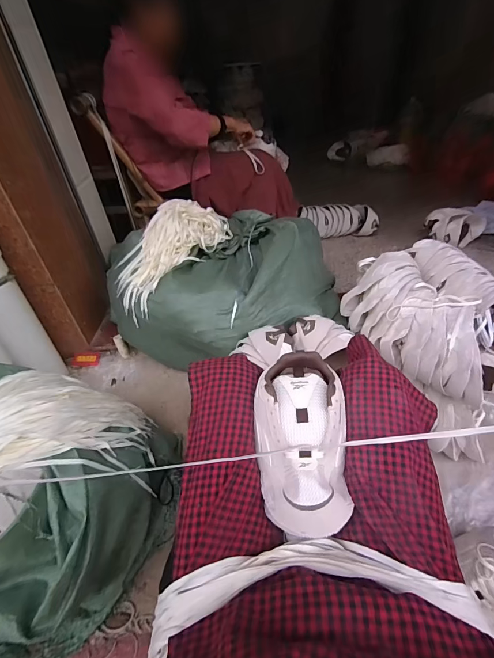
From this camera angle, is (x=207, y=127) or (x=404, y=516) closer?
(x=404, y=516)

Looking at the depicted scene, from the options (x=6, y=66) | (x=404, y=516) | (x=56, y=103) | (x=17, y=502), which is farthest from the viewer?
(x=56, y=103)

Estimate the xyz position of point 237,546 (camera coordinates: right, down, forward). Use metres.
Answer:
(-0.010, 0.259, 0.376)

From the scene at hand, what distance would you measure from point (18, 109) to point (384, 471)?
113.2cm

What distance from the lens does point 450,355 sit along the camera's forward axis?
2.323ft

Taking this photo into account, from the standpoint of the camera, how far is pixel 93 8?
153.7 centimetres

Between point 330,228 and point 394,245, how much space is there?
301 millimetres

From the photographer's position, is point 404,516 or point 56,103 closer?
point 404,516

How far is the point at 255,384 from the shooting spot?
49.0cm

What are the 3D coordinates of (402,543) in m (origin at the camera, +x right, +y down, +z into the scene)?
(0.176, 0.243, 0.350)

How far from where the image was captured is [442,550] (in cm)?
33.1

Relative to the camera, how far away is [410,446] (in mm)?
396

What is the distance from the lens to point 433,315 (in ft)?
2.499

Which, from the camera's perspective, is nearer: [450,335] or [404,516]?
[404,516]

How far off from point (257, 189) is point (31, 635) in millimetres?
1319

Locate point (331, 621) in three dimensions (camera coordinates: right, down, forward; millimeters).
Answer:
(72, 248, 259)

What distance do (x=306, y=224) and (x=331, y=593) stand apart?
3.075 feet

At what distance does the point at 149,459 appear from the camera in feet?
2.303

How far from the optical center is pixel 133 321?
94.5 centimetres

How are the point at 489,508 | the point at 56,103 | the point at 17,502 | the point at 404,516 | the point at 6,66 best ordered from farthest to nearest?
the point at 56,103
the point at 6,66
the point at 489,508
the point at 17,502
the point at 404,516

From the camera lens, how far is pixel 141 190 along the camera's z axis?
4.539 ft

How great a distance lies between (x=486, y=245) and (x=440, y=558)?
4.898 ft

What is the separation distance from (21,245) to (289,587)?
0.993m
